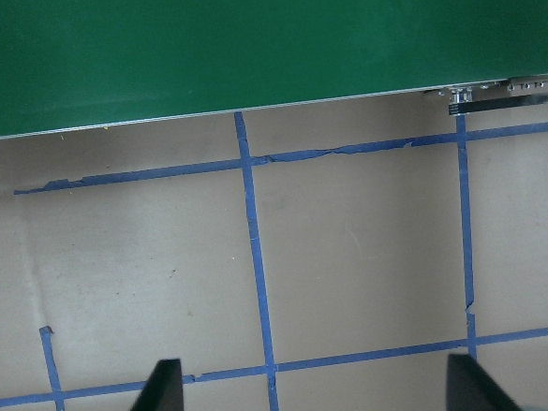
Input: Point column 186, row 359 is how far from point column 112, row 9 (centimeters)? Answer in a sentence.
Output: The estimated distance from point column 186, row 359 to point column 112, row 9 is 37.0 cm.
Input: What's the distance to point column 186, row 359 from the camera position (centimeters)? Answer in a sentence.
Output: The range from the camera to point column 186, row 359 is 50.1 cm.
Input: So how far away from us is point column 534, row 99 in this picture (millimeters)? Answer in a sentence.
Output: Seen from the camera, point column 534, row 99 lies at a depth of 415 mm.
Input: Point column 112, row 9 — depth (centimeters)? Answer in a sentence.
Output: Seen from the camera, point column 112, row 9 lies at a depth of 37.6 cm.
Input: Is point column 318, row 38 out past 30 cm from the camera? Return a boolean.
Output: True
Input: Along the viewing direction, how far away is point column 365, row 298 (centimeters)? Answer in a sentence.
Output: The distance between the lens and point column 365, row 298 is 49.9 cm.
